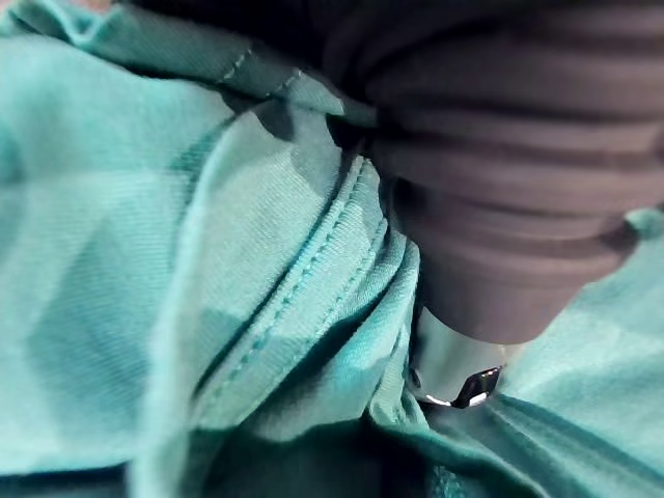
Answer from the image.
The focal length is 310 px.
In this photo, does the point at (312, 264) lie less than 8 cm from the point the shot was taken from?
yes
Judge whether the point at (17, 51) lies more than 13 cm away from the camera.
no
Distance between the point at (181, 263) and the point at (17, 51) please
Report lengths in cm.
5.5 cm
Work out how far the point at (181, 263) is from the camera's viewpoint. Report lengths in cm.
6.3 cm
